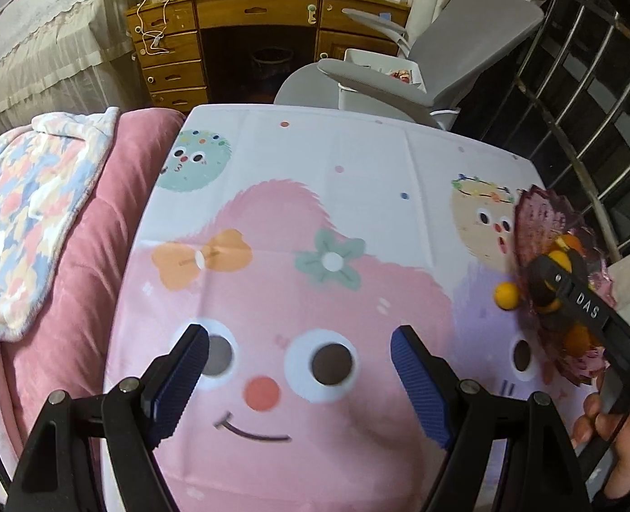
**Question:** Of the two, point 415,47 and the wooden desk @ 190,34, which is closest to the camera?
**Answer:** point 415,47

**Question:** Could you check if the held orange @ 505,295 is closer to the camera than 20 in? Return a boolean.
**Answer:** true

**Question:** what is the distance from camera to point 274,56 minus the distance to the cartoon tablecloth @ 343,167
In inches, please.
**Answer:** 36.5 in

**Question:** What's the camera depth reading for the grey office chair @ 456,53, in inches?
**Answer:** 18.7 in

